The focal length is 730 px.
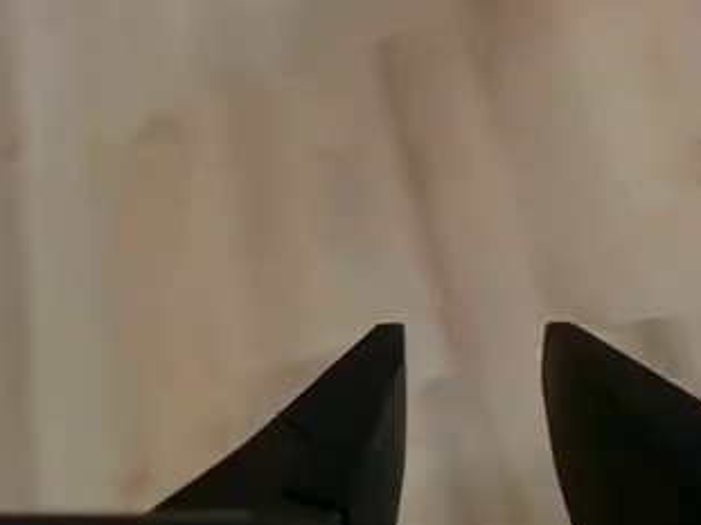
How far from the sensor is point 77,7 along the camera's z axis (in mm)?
388

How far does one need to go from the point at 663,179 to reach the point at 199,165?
0.202m

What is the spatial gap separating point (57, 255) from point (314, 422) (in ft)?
0.995

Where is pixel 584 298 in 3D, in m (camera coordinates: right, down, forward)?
(0.090, 0.014, 0.277)

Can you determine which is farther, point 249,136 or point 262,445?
point 249,136

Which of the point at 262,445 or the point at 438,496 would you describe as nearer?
the point at 262,445

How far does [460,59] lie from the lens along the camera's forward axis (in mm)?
319

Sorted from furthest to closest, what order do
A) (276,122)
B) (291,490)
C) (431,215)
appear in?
(276,122) → (431,215) → (291,490)

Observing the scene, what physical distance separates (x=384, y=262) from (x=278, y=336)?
5.3 centimetres

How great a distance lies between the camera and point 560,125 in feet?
0.979

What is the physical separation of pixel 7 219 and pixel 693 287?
30.6 cm

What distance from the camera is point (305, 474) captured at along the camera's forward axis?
64mm

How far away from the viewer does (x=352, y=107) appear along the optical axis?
328 millimetres

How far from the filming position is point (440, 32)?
0.326 metres

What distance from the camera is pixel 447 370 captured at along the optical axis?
28.4 cm

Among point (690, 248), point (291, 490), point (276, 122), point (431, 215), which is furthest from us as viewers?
point (276, 122)

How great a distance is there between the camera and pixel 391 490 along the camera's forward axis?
0.289 feet

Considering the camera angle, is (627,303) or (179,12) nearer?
(627,303)

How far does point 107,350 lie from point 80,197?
0.250 feet

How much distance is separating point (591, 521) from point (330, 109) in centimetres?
26.7

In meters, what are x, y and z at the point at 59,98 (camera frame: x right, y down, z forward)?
(-0.142, -0.081, 0.375)

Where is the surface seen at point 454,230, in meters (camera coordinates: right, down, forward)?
(0.043, -0.013, 0.299)

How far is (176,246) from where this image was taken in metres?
0.333
